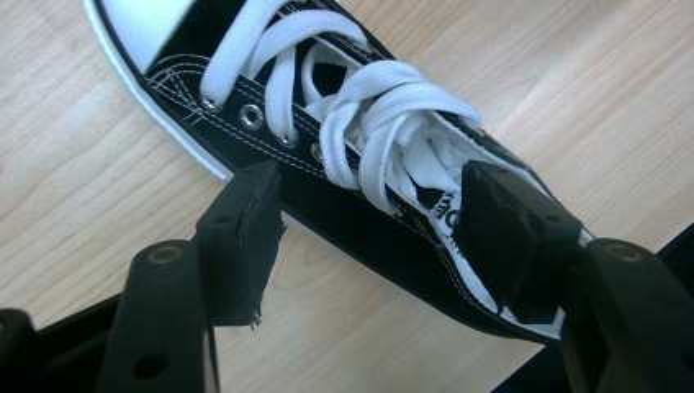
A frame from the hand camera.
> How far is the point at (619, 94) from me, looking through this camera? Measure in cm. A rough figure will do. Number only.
19
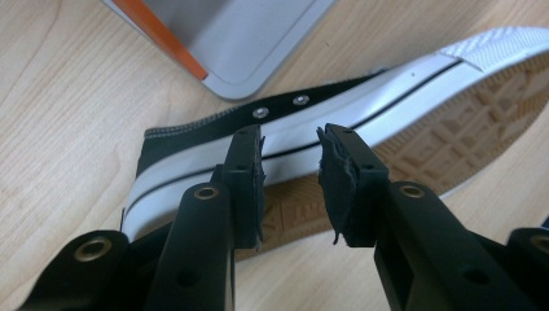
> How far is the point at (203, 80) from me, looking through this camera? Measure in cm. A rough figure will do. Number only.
18
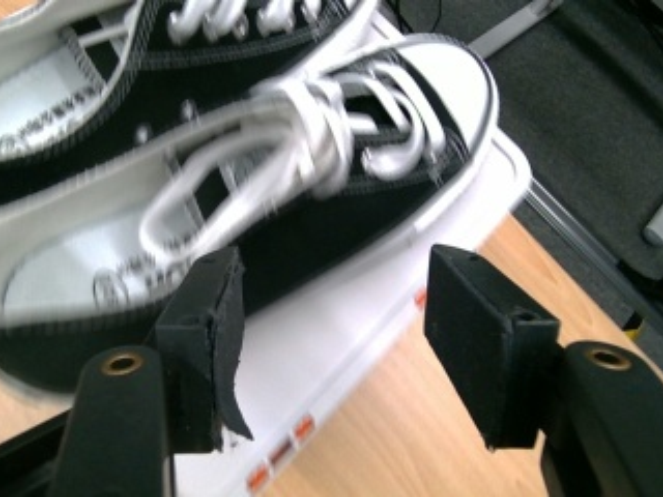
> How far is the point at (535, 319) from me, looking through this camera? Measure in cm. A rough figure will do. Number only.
7
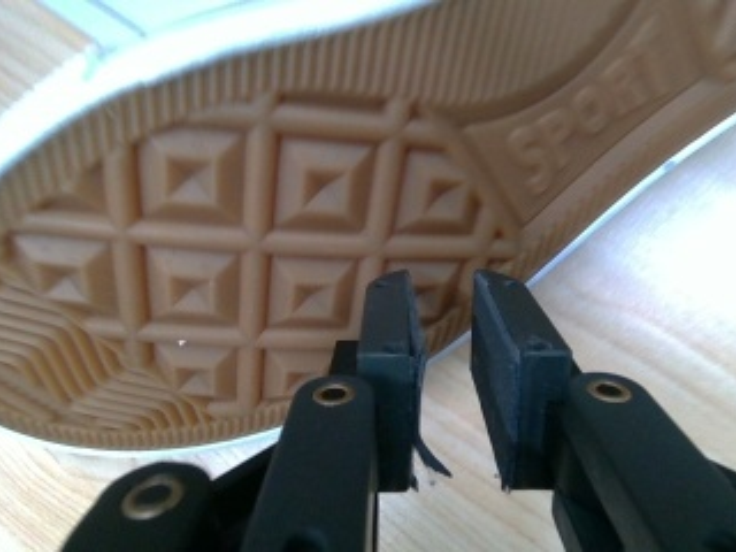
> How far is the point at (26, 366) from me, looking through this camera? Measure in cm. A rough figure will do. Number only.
10
